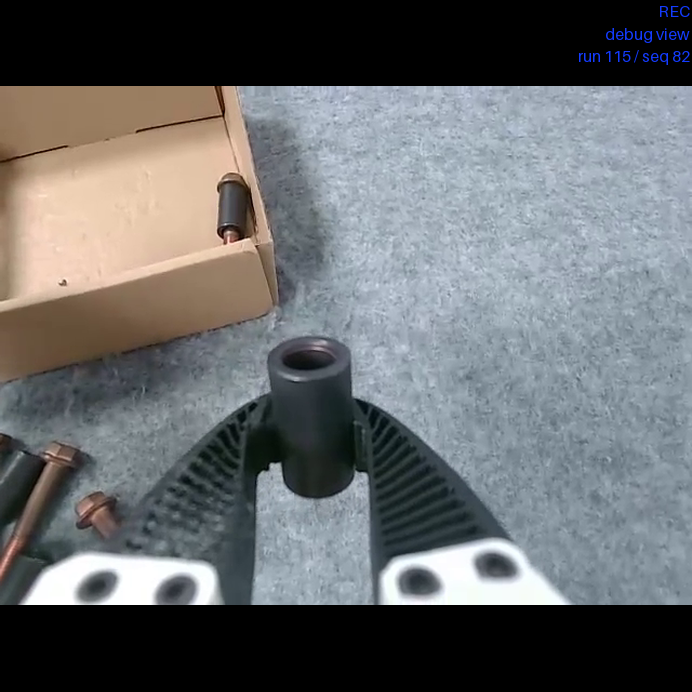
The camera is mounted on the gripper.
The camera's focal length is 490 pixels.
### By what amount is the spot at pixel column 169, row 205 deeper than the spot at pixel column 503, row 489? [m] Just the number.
0.072

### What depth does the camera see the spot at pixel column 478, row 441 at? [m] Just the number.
0.249

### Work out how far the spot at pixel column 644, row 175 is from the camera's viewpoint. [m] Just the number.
0.306

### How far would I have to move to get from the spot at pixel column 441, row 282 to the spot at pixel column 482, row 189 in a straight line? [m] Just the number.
0.072

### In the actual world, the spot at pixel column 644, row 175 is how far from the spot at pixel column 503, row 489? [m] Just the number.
0.217

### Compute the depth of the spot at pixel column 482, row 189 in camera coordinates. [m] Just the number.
0.308

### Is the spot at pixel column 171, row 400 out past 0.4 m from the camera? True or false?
False.

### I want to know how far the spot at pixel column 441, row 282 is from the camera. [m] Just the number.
0.284

